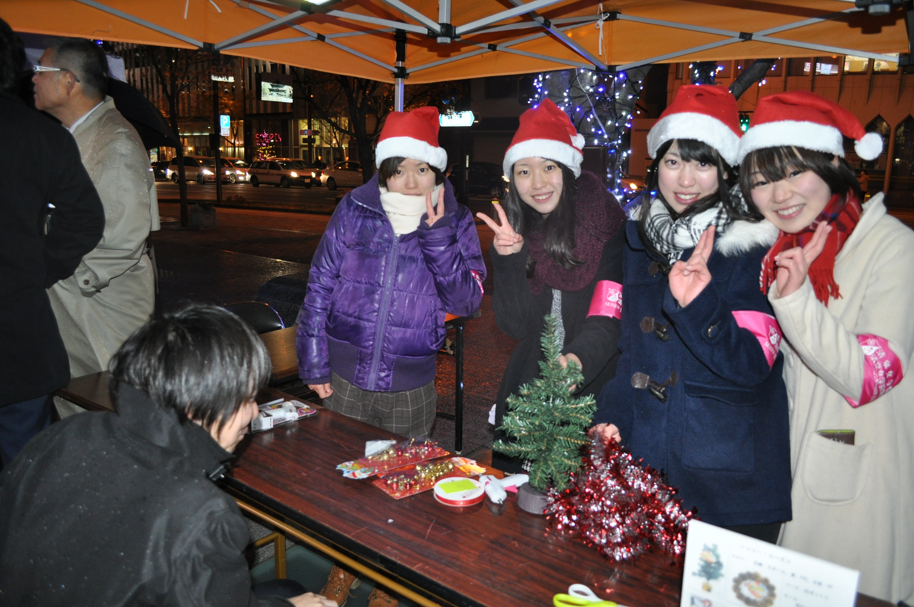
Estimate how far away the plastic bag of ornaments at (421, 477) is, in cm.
207.8
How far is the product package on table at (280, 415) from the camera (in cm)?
255.3
